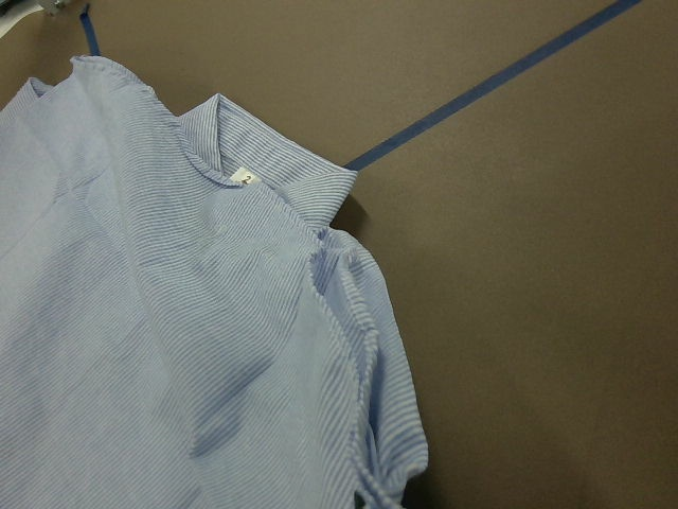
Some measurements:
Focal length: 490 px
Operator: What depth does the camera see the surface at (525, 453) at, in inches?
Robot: 9.5 in, roughly.
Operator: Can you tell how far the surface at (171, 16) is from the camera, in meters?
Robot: 0.467 m from the camera.
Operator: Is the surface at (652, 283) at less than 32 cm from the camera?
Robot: Yes
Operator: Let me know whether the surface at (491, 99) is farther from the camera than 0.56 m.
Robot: No
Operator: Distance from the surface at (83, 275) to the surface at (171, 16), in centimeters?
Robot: approx 26.9 cm
